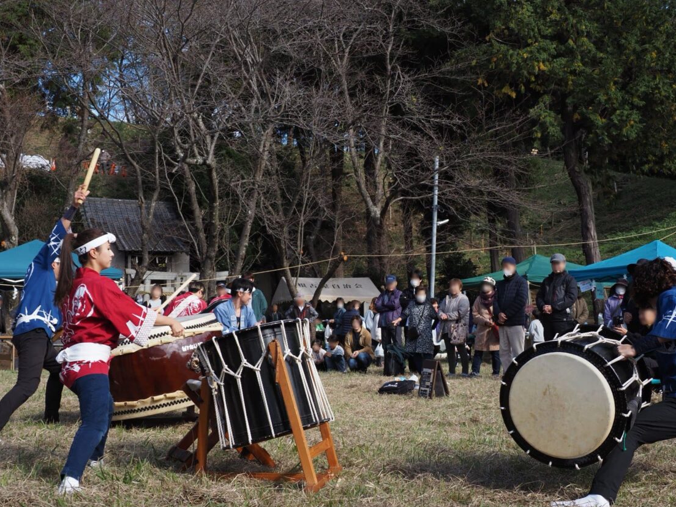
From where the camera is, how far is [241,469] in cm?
498

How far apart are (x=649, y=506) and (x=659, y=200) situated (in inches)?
1324

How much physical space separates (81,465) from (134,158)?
19.1 m

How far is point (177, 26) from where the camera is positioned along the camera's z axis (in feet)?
50.2

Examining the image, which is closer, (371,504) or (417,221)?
(371,504)

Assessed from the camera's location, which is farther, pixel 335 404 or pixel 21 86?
pixel 21 86

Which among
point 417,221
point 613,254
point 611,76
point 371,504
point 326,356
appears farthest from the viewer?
point 613,254

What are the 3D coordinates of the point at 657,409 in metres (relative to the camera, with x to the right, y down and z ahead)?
(1.76, 0.86, 4.20)

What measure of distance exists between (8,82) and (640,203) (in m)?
27.5

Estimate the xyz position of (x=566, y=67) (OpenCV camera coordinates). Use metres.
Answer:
(5.69, -4.65, 19.13)

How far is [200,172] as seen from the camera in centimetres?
2542

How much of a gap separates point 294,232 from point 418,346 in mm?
12415

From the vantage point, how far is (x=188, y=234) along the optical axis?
2377 cm

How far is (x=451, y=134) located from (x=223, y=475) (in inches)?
673

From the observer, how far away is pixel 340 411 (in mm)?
7709

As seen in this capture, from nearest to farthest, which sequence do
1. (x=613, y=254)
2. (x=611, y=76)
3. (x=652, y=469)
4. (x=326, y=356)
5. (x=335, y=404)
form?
(x=652, y=469), (x=335, y=404), (x=326, y=356), (x=611, y=76), (x=613, y=254)

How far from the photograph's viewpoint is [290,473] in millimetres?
4644

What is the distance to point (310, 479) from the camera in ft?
14.1

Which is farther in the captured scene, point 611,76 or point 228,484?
point 611,76

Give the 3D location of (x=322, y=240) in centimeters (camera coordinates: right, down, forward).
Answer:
(-51, -43, 2603)

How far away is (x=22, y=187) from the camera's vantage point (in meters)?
29.5

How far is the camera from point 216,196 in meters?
16.8

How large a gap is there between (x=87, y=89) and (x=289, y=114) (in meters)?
4.44
